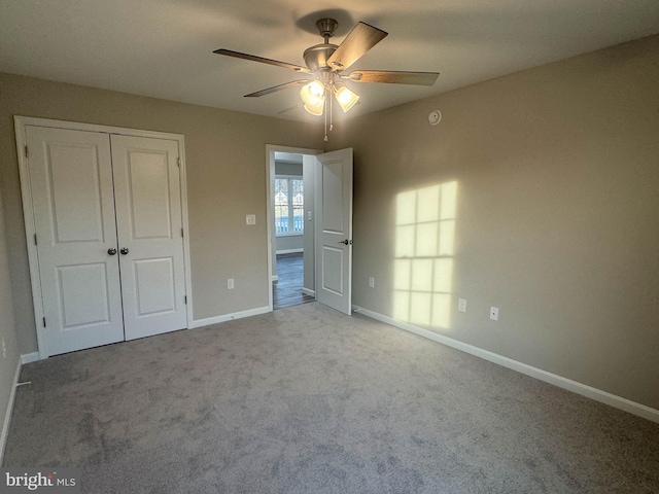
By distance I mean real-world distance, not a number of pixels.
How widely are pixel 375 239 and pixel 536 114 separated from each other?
197cm

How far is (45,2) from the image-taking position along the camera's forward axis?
5.65 ft

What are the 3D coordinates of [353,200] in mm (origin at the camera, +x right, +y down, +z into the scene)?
(301, -583, 4180)

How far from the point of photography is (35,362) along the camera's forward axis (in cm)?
292

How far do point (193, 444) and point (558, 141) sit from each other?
3.16m

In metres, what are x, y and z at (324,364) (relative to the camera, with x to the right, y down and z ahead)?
(-0.04, 1.01, 2.89)

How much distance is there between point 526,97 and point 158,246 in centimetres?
358

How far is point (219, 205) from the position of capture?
12.4 ft

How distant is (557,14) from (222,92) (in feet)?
8.47

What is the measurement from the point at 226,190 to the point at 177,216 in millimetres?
600

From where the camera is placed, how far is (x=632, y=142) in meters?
2.14

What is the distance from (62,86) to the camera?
9.38 ft

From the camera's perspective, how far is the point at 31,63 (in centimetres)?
246

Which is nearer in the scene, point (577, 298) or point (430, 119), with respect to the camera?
point (577, 298)

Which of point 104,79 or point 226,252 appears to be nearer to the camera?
point 104,79

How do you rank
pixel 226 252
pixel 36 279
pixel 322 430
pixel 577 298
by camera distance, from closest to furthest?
1. pixel 322 430
2. pixel 577 298
3. pixel 36 279
4. pixel 226 252

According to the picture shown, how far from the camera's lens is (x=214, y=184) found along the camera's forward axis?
373cm

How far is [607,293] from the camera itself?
7.57 ft

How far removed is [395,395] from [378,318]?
160 cm

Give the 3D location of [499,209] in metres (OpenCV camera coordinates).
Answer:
(1.43, -0.31, 2.81)

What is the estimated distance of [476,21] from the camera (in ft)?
6.23

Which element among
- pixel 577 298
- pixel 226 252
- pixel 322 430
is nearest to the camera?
pixel 322 430

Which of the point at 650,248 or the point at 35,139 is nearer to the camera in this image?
the point at 650,248
